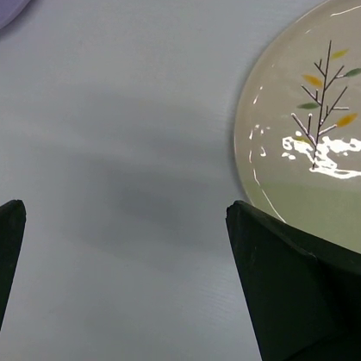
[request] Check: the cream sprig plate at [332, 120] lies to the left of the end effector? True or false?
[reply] false
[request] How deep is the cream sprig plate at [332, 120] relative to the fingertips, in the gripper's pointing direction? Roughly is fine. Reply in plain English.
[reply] Looks like 0.10 meters.
